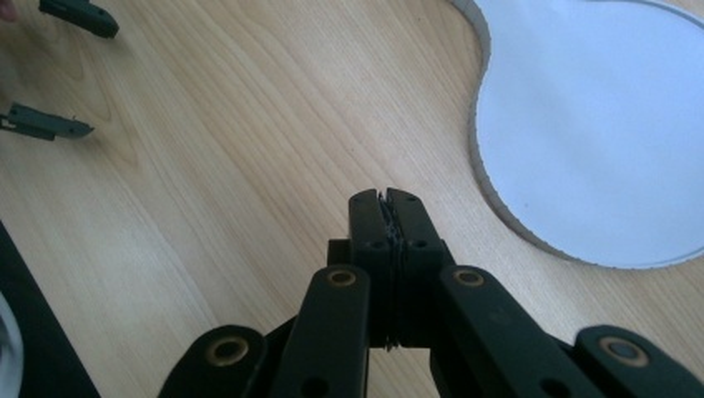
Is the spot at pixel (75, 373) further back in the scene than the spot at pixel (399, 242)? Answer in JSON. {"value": true}
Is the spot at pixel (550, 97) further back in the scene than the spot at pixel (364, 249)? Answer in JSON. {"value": true}
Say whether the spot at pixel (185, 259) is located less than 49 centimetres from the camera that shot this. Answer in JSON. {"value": true}
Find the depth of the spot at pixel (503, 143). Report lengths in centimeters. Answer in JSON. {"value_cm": 21.8}
